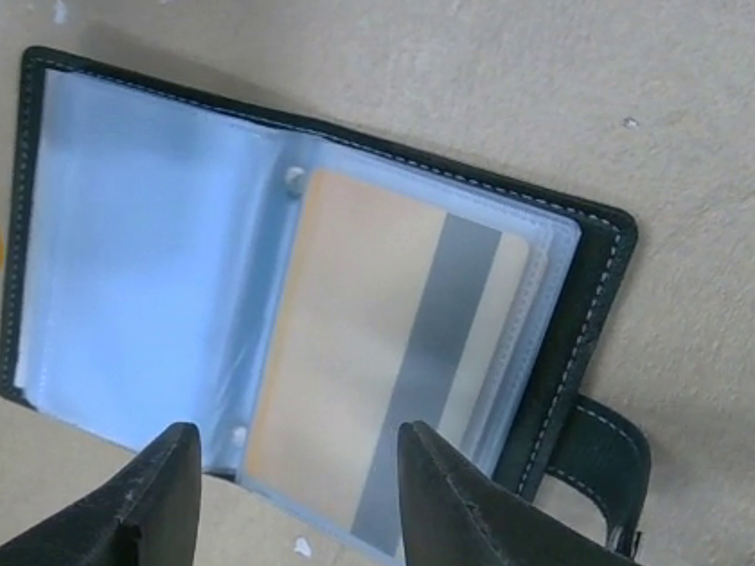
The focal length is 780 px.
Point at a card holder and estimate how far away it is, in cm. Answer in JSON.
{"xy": [293, 286], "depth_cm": 19.1}
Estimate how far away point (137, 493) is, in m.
0.105
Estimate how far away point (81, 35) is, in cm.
21.3
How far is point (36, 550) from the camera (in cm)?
8.6
